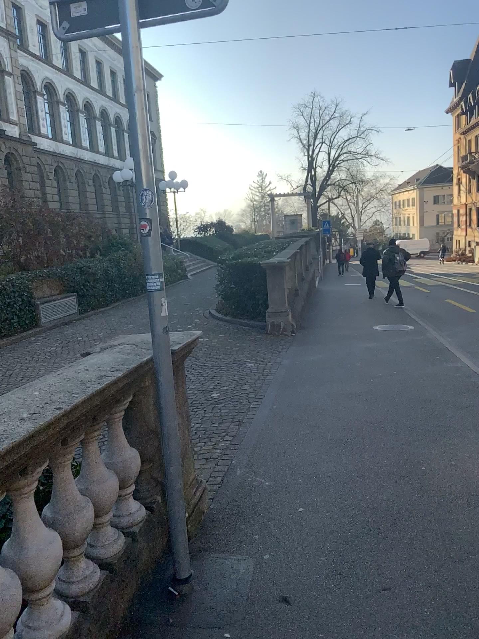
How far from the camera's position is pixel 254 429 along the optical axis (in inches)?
177

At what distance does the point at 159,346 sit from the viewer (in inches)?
97.6

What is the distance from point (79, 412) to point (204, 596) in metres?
1.11

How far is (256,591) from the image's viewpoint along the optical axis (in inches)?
93.1

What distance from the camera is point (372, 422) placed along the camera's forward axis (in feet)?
14.8

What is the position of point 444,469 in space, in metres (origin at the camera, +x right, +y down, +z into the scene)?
(1.39, 1.06, 3.57)

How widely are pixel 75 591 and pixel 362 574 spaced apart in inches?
50.9

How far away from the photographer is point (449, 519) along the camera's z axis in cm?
293

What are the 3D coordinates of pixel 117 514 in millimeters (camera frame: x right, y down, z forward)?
(-577, 960, 2523)

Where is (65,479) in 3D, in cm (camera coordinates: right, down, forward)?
(-63, 60, 191)

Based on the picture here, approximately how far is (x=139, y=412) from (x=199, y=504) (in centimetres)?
71

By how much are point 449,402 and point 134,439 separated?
10.8ft

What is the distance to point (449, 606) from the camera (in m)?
2.24

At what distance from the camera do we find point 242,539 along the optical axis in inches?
110

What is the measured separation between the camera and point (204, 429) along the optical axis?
15.2 feet

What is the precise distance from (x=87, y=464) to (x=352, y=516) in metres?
1.57

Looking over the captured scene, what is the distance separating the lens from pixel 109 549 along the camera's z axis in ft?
7.21
